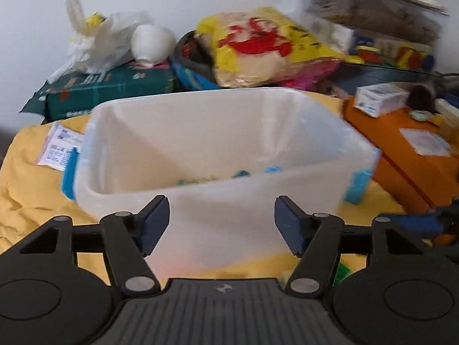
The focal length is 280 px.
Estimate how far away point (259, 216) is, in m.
0.249
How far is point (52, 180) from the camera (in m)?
0.356
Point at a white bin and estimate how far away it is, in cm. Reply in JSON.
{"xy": [222, 142], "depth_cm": 38.6}
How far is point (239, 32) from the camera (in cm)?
47.6
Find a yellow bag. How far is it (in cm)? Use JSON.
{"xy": [259, 44], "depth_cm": 46.5}
